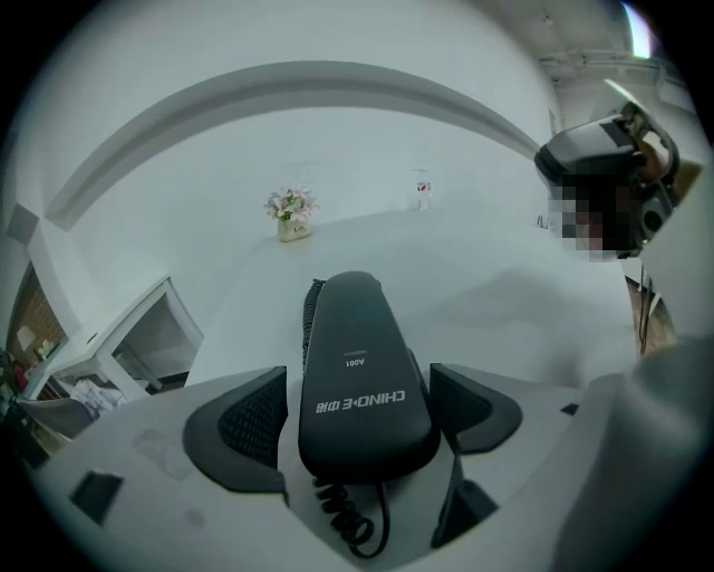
Let me know the depth of the handset located at (355, 359).
=> 9.4 centimeters
Based on this photo, what's the distance between the spot at pixel (482, 279) and the handset located at (355, 359)?
=> 22.8 centimeters
How far into the scene is the spot at pixel (293, 268), counting from the camera?
=> 33.4 centimeters
which one closer to camera, the spot at pixel (482, 279) or the spot at pixel (451, 153)?
=> The spot at pixel (482, 279)
what is distance of the spot at pixel (343, 148) to the camera
=> 66.4 centimeters
What's the depth to the spot at pixel (396, 380)?
=> 8.0 centimeters
Which is farther away in this picture, the spot at pixel (380, 221) or the spot at pixel (330, 369)?
=> The spot at pixel (380, 221)
